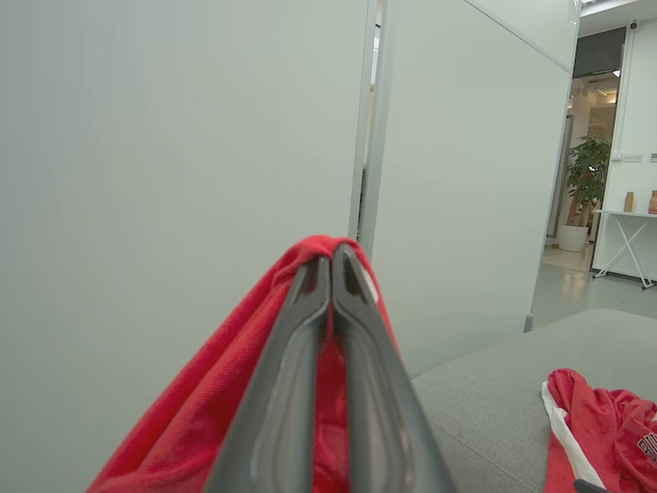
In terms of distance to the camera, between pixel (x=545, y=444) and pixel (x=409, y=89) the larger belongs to pixel (x=409, y=89).
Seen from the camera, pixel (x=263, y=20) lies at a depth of 60.8 centimeters.
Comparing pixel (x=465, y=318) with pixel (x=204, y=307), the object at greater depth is pixel (x=465, y=318).
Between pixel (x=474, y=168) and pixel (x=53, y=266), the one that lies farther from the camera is pixel (x=474, y=168).
